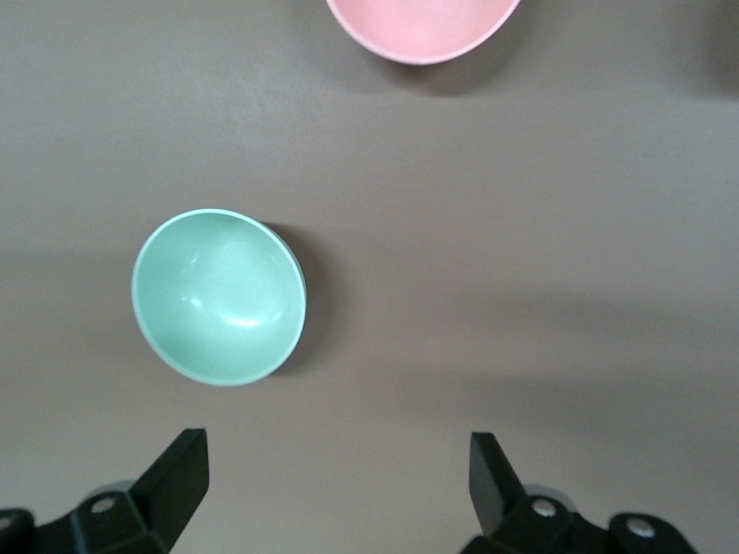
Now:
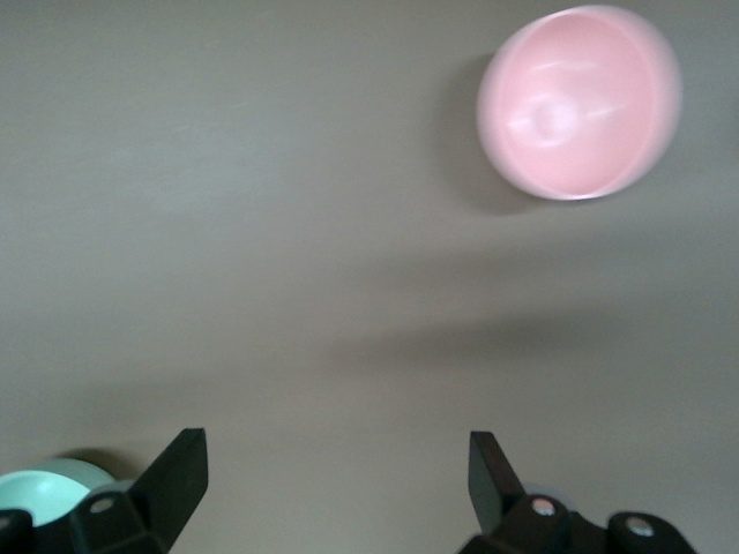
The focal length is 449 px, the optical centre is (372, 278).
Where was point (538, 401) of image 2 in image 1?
[359, 317]
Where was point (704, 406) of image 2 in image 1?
[546, 368]
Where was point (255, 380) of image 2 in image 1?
[70, 225]
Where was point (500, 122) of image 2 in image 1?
out of view
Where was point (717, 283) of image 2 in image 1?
[586, 224]
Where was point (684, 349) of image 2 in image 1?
[534, 294]
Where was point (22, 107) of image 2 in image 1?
out of view
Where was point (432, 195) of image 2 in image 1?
[278, 53]
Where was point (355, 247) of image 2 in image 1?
[188, 98]
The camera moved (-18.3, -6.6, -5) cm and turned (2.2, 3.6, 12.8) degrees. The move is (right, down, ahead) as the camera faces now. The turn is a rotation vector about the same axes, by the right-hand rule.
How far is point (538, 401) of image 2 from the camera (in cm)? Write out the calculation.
Match in image 1: (359, 317)
Lens distortion: small
With the camera's turn undone = (359, 317) rotated by (-2.2, -3.6, -12.8) degrees = (342, 340)
Disparity in x = 342 − 538 = -196 px
Pixels from centre = 342 − 372 = -30 px
Depth = (focal length × move right − pixels from centre × move ahead) ÷ disparity = (449 × (-18.3) − (-30) × (-5)) ÷ (-196) = (-8216.7 − 150) ÷ (-196) = -8366.7 ÷ (-196) = 42.7 cm
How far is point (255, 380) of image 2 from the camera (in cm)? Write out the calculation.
Match in image 1: (70, 225)
Lens distortion: small
With the camera's turn undone = (70, 225) rotated by (-2.2, -3.6, -12.8) degrees = (25, 315)
Disparity in x = 25 − 255 = -230 px
Pixels from centre = 25 − 372 = -347 px
Depth = (focal length × move right − pixels from centre × move ahead) ÷ disparity = (449 × (-18.3) − (-347) × (-5)) ÷ (-230) = (-8216.7 − 1735) ÷ (-230) = -9951.7 ÷ (-230) = 43.3 cm
